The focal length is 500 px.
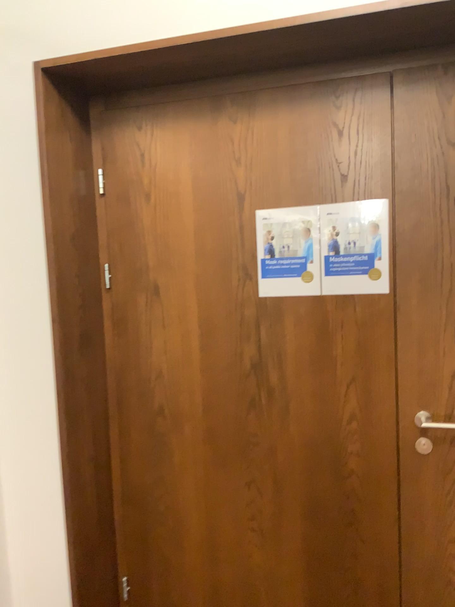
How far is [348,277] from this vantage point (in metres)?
1.65

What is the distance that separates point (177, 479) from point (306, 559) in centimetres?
53

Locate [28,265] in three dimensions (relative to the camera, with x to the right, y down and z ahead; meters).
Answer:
(-0.66, -0.10, 1.68)

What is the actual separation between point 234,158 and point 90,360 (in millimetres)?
878

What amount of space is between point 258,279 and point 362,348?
42 centimetres

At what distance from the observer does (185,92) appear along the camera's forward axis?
1.77 m

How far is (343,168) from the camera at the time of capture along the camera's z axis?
1.63 metres

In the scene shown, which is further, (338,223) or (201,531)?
(201,531)

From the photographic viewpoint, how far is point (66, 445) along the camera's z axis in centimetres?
170

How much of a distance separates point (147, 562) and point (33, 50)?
186cm

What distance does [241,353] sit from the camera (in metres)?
1.77

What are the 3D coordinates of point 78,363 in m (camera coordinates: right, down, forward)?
(-0.52, 0.23, 1.77)

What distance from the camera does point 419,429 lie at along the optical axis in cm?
162

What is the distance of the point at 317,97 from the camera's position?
5.38 feet

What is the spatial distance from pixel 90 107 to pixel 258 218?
73 centimetres

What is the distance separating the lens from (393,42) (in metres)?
1.49

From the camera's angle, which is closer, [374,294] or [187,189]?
[374,294]

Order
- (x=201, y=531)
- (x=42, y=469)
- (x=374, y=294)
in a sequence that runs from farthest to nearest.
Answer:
1. (x=201, y=531)
2. (x=42, y=469)
3. (x=374, y=294)

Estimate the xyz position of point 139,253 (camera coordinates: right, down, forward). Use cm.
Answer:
(-32, -16, 187)

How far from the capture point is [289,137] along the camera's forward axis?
5.46ft

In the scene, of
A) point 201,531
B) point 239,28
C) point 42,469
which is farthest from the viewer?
point 201,531

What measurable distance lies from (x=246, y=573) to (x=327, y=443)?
1.90ft

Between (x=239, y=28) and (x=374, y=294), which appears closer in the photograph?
(x=239, y=28)
